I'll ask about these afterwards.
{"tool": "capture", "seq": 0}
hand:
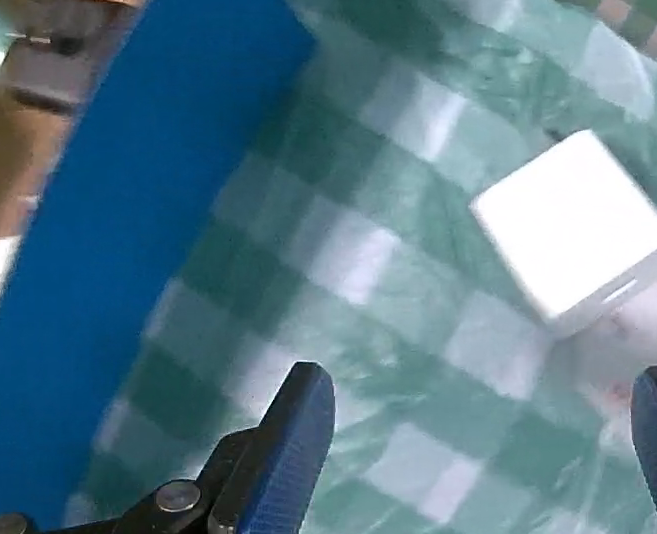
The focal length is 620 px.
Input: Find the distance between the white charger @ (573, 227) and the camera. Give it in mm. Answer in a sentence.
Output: It's 178 mm away.
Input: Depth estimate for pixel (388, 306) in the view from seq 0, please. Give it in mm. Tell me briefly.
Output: 230 mm.
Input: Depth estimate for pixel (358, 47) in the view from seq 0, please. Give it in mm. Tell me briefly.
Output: Somewhere near 228 mm.
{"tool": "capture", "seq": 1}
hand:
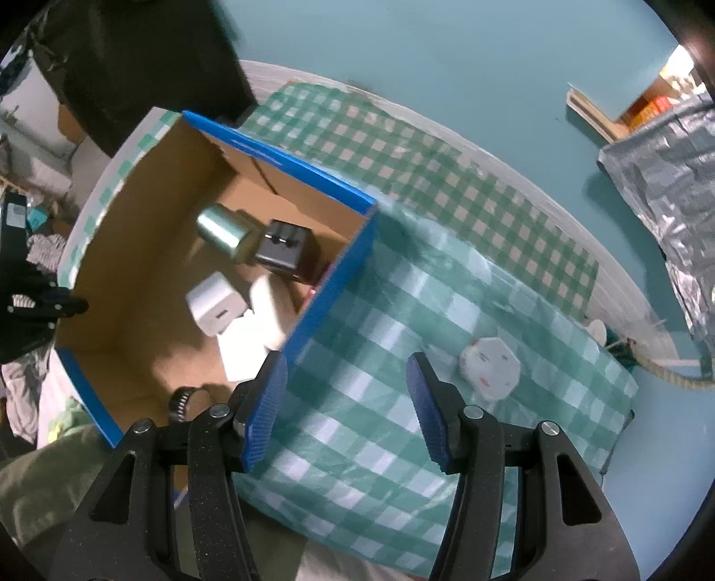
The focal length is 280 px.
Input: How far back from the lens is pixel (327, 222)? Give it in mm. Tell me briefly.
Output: Approximately 266 mm.
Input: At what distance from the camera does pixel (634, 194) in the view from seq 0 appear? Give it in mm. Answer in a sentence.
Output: The camera is 171 mm from pixel (634, 194) in the view from seq 0.
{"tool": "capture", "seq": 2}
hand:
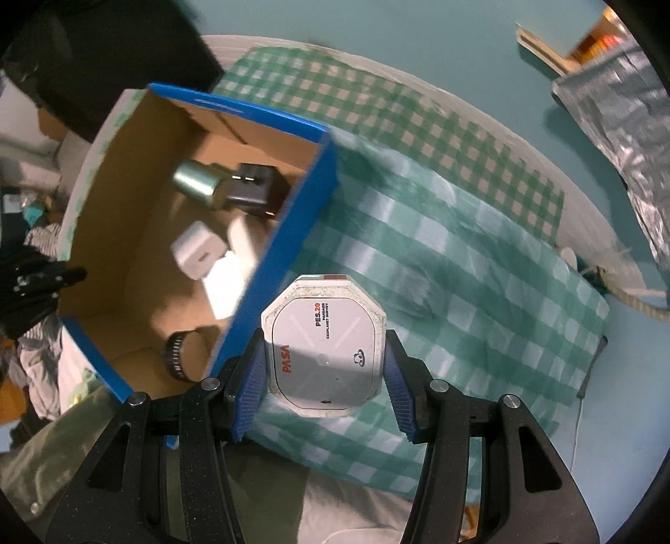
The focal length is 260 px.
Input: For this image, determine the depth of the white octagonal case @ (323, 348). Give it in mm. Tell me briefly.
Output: About 106 mm from the camera.
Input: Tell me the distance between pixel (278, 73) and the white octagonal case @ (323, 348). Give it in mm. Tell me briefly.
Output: Roughly 846 mm.
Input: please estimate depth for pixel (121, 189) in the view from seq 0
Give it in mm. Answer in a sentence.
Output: It's about 174 mm away.
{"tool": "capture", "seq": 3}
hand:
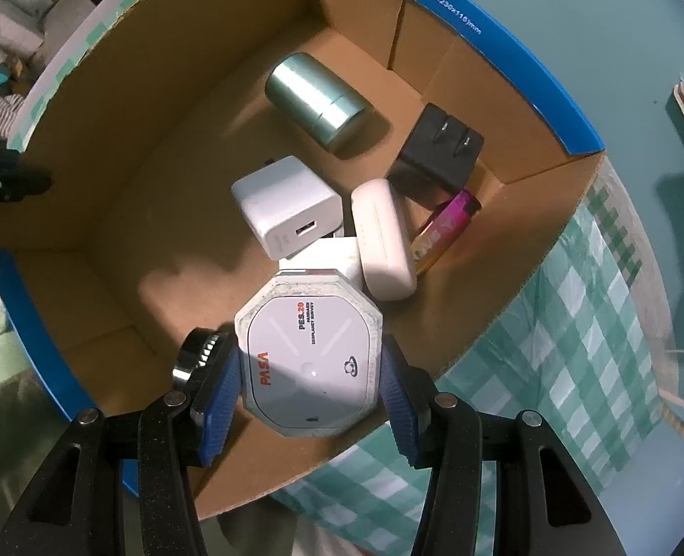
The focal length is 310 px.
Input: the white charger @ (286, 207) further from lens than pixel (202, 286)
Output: No.
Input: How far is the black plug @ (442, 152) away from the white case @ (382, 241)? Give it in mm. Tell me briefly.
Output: About 58 mm.
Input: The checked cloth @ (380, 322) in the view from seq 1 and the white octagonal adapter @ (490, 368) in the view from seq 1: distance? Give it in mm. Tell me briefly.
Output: approx 122 mm
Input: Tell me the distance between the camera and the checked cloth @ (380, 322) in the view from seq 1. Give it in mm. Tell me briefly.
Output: Roughly 271 mm from the viewpoint.
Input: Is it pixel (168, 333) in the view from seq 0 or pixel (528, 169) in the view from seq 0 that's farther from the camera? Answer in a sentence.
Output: Pixel (168, 333) in the view from seq 0 is the more distant one.
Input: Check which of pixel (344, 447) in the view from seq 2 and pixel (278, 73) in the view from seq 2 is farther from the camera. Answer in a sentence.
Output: The more distant is pixel (278, 73) in the view from seq 2.
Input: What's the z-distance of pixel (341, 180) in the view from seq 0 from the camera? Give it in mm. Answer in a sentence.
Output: It's roughly 232 mm from the lens.
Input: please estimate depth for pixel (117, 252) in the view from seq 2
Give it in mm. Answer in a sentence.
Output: The depth is 265 mm.
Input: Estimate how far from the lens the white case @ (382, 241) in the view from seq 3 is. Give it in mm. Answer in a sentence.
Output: I'd estimate 166 mm.
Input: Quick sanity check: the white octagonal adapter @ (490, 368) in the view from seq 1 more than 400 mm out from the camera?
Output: No.
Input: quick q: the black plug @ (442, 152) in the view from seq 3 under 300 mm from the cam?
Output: Yes.
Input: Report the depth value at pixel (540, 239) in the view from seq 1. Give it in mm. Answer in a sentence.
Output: The depth is 600 mm.
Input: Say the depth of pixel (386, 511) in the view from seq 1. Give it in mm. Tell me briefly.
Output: 236 mm from the camera.
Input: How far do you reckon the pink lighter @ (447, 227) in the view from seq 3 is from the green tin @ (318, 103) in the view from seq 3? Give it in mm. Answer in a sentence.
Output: It's about 115 mm.
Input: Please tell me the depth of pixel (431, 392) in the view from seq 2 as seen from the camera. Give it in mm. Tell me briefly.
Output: Roughly 72 mm.
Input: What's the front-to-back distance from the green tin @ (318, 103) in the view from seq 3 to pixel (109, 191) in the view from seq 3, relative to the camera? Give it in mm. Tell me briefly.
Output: By about 32 mm.
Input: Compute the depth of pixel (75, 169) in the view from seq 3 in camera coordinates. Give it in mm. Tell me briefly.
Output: About 141 mm from the camera.
